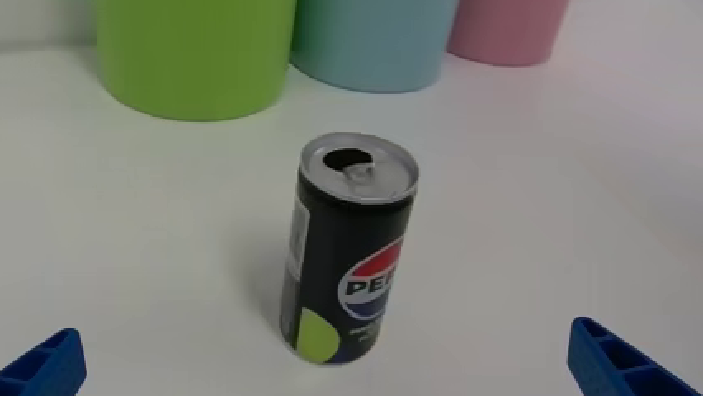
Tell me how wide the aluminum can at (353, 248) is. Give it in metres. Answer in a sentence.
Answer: A gripper closing on the aluminum can at (353, 248) needs an opening of about 0.050 metres.
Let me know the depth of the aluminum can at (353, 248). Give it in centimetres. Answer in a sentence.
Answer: The range from the camera to the aluminum can at (353, 248) is 27.3 centimetres.
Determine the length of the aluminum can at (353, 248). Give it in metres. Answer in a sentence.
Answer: The physical length of the aluminum can at (353, 248) comes to roughly 0.112 metres.
